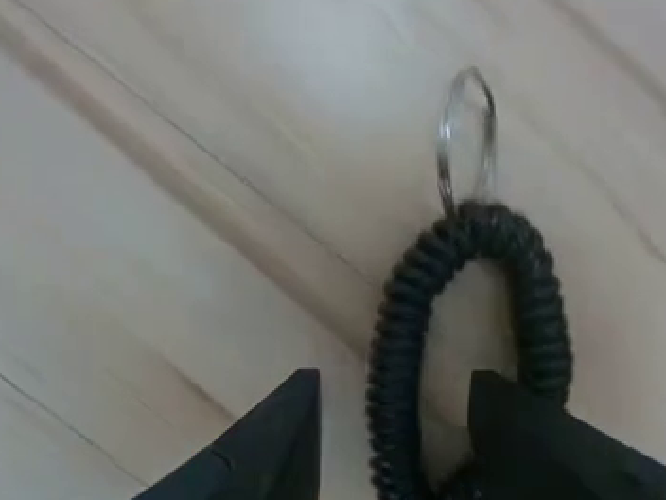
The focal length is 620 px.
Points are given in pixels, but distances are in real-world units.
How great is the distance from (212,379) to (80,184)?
4.3 cm

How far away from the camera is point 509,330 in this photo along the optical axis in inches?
4.38

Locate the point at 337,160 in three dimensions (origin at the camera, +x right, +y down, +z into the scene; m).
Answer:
(0.001, -0.016, 0.111)

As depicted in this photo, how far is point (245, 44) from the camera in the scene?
0.111m

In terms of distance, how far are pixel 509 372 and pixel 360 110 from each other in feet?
0.180

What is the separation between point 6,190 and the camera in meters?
0.112

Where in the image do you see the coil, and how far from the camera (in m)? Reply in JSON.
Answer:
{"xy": [392, 387], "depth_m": 0.108}

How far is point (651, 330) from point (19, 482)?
12.2 centimetres

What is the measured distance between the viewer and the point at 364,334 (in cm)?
11.3

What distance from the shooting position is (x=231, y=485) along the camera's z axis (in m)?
0.064

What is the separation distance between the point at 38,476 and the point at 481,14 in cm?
11.7

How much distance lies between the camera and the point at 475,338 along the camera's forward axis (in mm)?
112

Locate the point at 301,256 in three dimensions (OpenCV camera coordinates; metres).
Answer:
(-0.006, 0.001, 0.112)

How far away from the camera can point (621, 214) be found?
11.1 cm

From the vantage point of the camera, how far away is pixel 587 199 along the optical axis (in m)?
0.111

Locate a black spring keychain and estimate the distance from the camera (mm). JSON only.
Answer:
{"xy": [472, 362], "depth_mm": 112}
